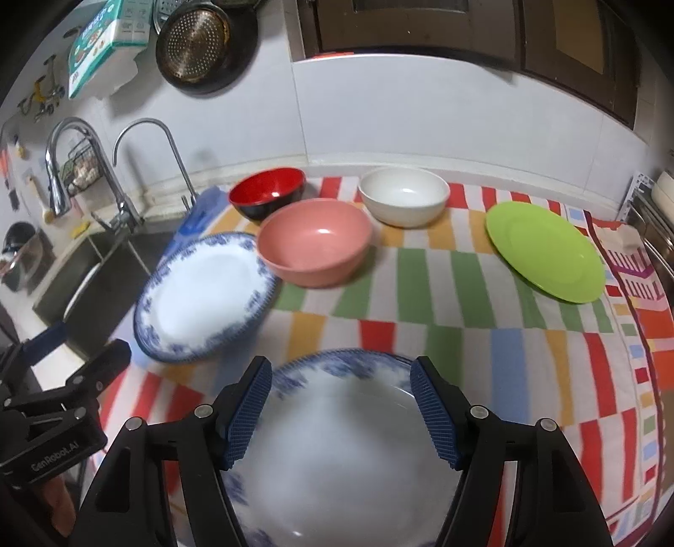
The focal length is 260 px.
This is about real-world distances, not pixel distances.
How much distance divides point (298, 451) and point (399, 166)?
1.284 ft

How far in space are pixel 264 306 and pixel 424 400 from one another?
0.20m

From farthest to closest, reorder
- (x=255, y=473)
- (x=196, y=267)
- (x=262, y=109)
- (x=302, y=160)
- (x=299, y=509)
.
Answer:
(x=302, y=160), (x=262, y=109), (x=196, y=267), (x=255, y=473), (x=299, y=509)

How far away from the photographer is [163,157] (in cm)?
44.8

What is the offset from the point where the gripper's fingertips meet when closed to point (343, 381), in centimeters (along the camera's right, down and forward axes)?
(0.1, 3.8, 7.5)

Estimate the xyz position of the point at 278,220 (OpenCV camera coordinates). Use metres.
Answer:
(-0.075, -0.084, 0.299)

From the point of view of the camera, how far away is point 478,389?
19.0cm

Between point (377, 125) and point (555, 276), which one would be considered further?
point (377, 125)

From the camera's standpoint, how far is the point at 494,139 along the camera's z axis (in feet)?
1.07

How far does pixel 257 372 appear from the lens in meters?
0.09

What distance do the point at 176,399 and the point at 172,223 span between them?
43.7 centimetres

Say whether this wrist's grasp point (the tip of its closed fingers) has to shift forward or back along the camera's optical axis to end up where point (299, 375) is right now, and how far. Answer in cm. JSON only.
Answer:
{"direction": "forward", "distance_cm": 7.7}

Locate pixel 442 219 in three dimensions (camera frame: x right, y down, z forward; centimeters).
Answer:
(14.8, -10.2, 34.7)

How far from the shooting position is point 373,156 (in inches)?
16.00

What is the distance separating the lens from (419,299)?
0.26 m

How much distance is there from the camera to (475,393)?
0.616ft

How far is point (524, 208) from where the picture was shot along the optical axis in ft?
1.10

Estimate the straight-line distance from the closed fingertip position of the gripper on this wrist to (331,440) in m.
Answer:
0.09

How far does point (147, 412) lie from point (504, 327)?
0.38 m

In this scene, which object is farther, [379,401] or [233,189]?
[233,189]

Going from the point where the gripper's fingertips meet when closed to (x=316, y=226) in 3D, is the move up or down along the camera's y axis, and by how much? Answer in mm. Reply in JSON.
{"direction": "up", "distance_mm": 116}

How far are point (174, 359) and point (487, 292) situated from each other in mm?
342

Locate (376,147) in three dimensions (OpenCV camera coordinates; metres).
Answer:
(0.061, -0.244, 0.392)

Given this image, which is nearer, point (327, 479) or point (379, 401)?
point (327, 479)

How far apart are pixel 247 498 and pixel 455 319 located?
24.9 cm

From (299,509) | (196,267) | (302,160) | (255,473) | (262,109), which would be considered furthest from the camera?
(302,160)

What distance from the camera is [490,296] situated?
250 mm
